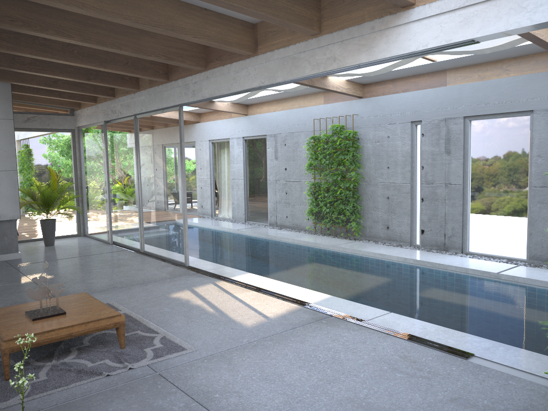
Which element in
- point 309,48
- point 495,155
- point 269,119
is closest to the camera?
point 309,48

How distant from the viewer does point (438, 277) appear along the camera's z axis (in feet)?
24.0

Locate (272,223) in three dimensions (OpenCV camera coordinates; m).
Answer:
(-0.04, 0.49, 12.87)

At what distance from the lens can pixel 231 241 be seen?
36.2 feet

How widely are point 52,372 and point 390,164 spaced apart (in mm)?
7473

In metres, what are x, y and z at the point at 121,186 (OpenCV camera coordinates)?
(-3.28, -0.41, 10.18)

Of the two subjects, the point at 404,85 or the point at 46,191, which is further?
the point at 46,191

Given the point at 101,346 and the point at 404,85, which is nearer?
the point at 101,346

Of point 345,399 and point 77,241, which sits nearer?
point 345,399

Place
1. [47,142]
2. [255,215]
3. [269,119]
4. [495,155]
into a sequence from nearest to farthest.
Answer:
[495,155] < [47,142] < [269,119] < [255,215]

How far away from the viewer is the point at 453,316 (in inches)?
217

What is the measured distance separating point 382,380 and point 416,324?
1428mm

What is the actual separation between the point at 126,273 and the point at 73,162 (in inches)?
206

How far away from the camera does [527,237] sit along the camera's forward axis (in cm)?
779

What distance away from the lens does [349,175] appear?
1048 cm

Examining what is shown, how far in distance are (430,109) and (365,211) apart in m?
2.57

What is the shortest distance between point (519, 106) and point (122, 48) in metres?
6.16

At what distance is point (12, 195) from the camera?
911cm

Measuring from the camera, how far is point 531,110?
760 cm

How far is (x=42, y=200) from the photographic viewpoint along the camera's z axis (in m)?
10.5

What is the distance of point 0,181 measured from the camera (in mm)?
8965

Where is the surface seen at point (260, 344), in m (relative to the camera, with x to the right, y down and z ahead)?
(-0.13, 1.35, 4.61)

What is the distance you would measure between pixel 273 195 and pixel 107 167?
433cm
